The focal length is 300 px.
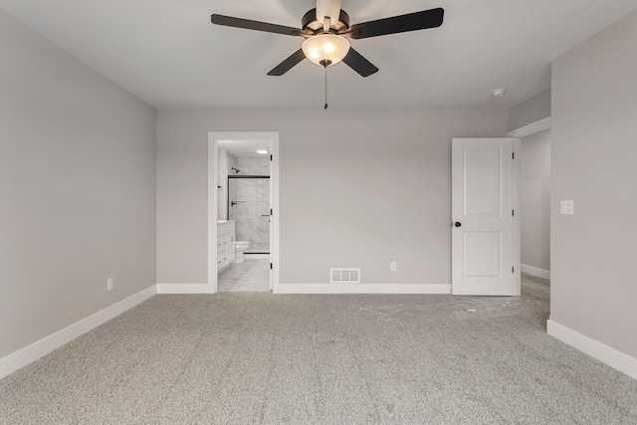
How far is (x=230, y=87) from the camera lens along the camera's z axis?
3184 millimetres

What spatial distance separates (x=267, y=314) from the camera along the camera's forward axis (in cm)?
312

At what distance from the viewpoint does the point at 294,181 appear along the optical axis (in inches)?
155

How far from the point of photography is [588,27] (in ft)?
7.09

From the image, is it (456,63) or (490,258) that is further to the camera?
(490,258)

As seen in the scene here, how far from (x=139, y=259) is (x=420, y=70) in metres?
3.71

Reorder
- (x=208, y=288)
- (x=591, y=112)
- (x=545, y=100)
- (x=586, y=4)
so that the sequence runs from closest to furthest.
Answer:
(x=586, y=4) → (x=591, y=112) → (x=545, y=100) → (x=208, y=288)

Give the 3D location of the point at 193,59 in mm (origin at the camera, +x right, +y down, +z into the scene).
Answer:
(-1096, -1345, 2607)

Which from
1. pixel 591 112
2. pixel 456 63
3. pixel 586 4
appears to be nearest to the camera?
pixel 586 4

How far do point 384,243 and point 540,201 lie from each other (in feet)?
9.82

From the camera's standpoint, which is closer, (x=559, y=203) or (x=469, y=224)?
(x=559, y=203)

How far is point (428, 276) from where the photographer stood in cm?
393

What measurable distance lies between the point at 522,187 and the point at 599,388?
417cm

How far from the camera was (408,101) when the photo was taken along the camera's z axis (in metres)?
3.61

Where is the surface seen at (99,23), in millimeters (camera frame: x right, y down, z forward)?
(-1564, -1348, 2117)

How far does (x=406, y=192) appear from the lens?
3939 mm

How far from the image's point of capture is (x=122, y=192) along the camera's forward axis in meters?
3.23

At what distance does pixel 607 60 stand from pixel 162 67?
3609mm

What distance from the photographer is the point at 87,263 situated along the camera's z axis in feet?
8.91

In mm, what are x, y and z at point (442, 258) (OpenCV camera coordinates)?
(1639, 605, 3928)

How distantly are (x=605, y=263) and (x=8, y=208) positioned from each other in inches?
166

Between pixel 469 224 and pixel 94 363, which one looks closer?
pixel 94 363

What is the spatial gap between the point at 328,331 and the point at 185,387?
1236 mm
